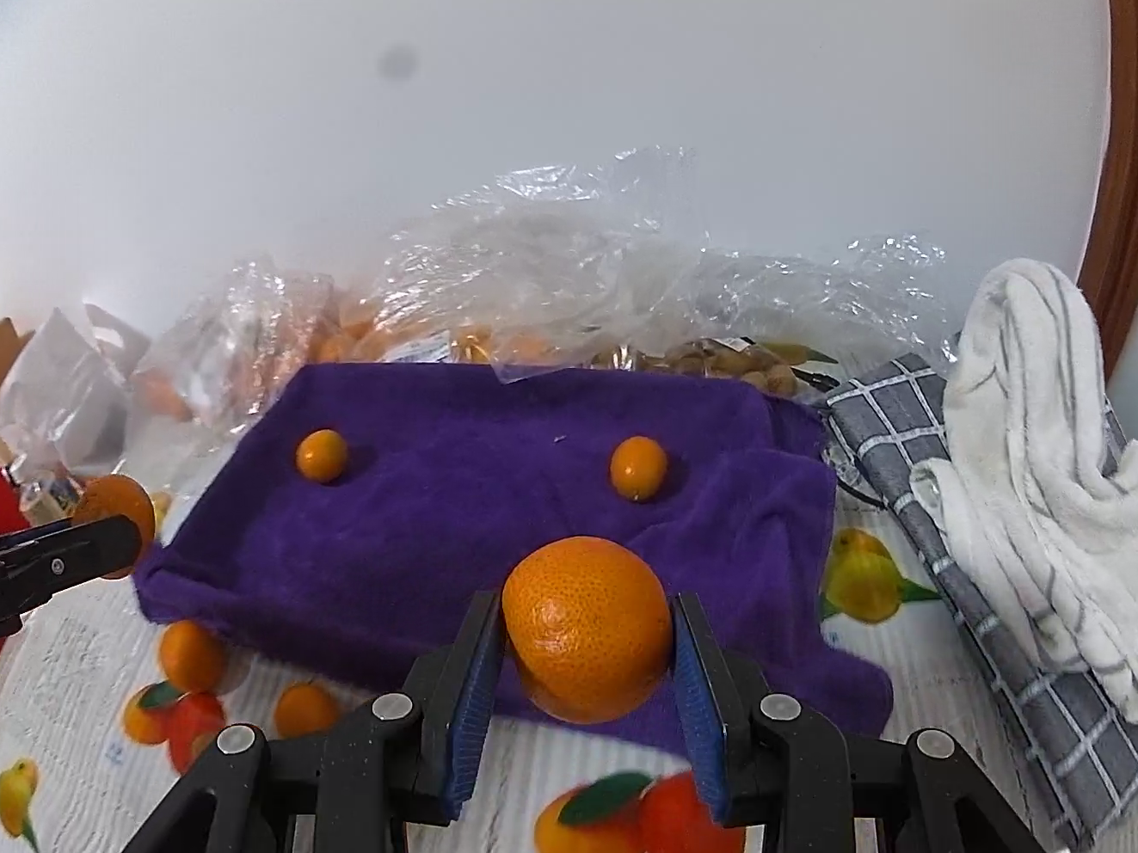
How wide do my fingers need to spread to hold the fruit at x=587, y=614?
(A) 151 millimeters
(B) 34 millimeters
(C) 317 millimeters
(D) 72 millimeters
B

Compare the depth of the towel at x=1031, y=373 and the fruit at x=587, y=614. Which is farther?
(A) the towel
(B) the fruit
A

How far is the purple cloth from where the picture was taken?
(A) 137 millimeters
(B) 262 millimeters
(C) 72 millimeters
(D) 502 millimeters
B

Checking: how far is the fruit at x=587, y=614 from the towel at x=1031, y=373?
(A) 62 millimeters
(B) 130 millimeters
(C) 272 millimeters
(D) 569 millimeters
C

